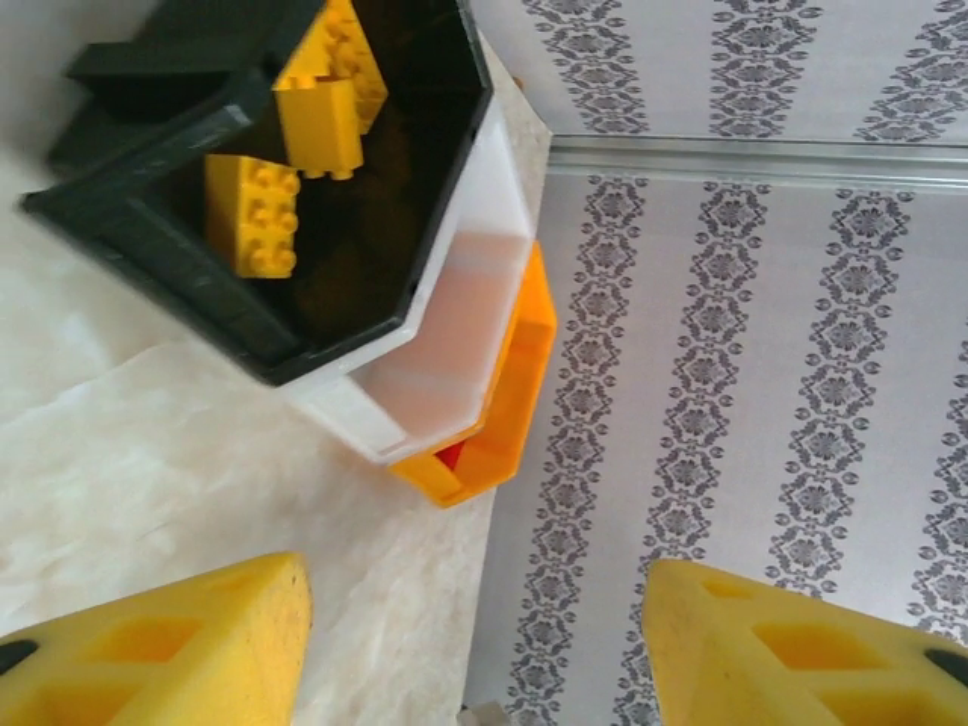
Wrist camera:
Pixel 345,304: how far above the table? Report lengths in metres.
0.053 m.
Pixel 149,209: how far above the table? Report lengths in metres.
0.046 m.
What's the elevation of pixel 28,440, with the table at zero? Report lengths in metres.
0.000 m.
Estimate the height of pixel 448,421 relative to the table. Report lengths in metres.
0.065 m.
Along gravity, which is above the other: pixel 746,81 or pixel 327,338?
Pixel 746,81.
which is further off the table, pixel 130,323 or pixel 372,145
Pixel 372,145.
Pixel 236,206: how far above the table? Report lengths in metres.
0.019 m.
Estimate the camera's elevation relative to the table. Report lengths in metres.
0.201 m.
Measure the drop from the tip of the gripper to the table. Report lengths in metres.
0.174 m.
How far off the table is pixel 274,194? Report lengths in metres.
0.023 m.
